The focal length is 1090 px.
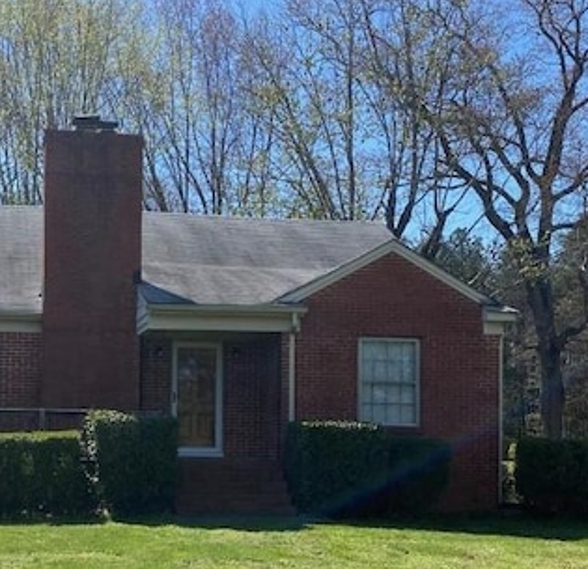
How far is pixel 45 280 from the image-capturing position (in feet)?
57.3

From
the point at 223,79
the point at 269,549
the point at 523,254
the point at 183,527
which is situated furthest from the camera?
the point at 223,79

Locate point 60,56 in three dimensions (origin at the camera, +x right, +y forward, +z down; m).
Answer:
(-7.21, 33.55, -7.04)

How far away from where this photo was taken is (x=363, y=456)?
1529cm

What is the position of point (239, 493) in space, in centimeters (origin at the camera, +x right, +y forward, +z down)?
(-80, 1607, 309)

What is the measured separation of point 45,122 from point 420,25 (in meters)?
11.7

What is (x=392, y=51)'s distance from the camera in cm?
3360

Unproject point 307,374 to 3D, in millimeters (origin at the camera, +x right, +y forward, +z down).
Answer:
(191, 16699, 1365)

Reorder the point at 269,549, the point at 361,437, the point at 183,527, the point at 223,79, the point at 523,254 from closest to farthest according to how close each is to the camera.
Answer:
the point at 269,549 < the point at 183,527 < the point at 361,437 < the point at 523,254 < the point at 223,79

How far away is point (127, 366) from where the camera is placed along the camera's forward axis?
17.5m

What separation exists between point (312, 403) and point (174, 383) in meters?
2.49

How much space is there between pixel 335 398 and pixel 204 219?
628 cm

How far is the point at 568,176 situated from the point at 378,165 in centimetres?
631

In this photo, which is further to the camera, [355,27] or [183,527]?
[355,27]

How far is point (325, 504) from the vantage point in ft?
49.7

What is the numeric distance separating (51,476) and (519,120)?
20.7 meters

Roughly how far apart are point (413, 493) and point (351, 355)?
2418 mm

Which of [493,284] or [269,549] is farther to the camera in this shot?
[493,284]

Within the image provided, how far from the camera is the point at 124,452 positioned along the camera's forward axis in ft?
46.6

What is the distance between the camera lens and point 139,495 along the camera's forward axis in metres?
14.3

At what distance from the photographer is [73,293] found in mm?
17432

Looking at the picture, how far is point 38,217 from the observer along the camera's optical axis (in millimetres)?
20928

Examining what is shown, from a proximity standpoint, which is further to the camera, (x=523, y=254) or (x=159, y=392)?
(x=523, y=254)
